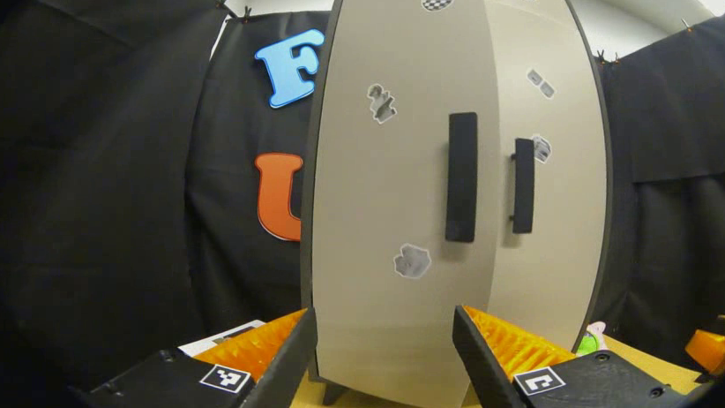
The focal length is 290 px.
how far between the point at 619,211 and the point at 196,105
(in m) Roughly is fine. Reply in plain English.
They're about 1.61 metres apart.
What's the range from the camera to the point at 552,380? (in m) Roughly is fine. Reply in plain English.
Maybe 0.06 metres.
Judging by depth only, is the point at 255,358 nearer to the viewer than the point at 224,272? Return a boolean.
true
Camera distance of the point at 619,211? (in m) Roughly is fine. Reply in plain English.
Around 0.75 metres.
